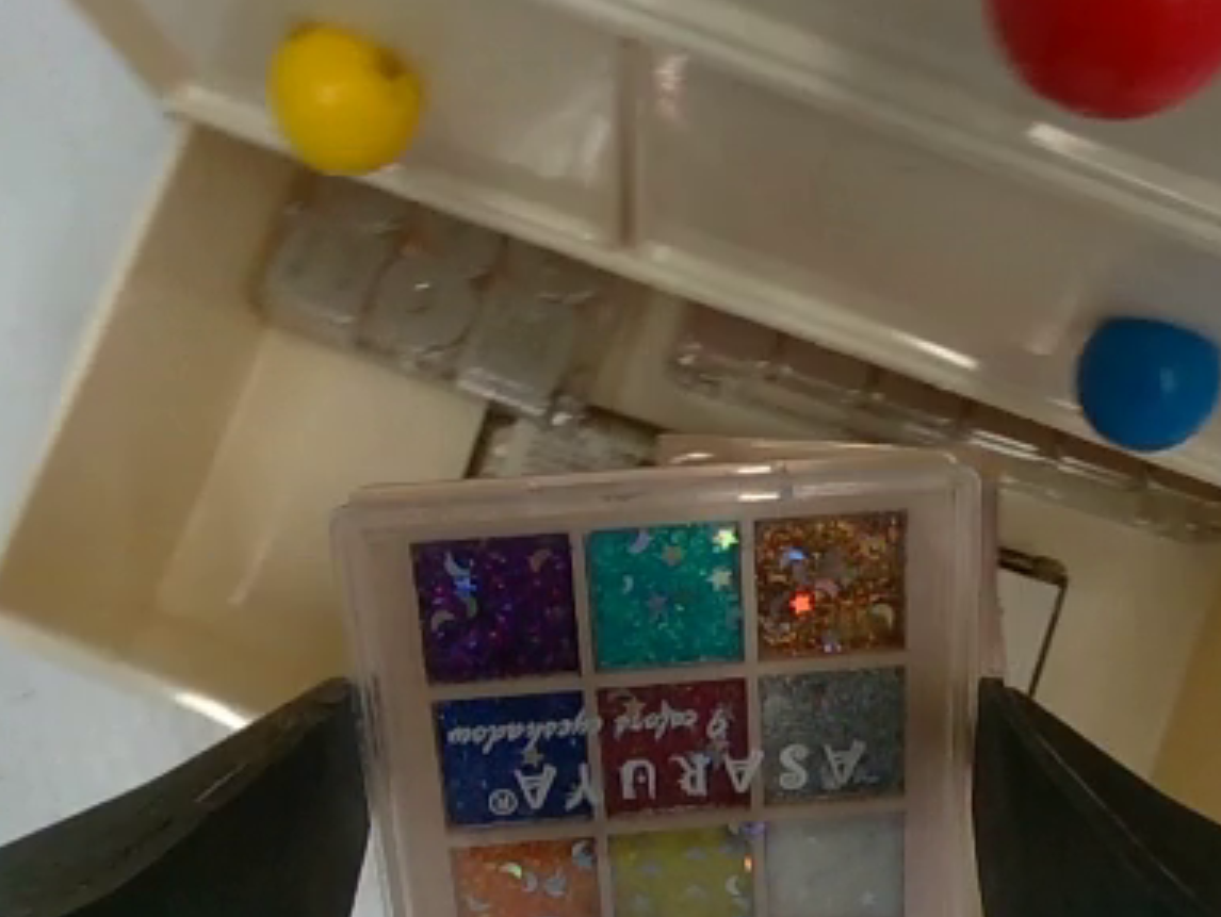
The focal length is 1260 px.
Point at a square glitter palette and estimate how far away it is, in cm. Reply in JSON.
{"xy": [672, 694], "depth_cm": 13.9}
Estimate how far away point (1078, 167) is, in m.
0.12
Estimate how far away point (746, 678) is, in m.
0.14
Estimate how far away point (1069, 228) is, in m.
0.14
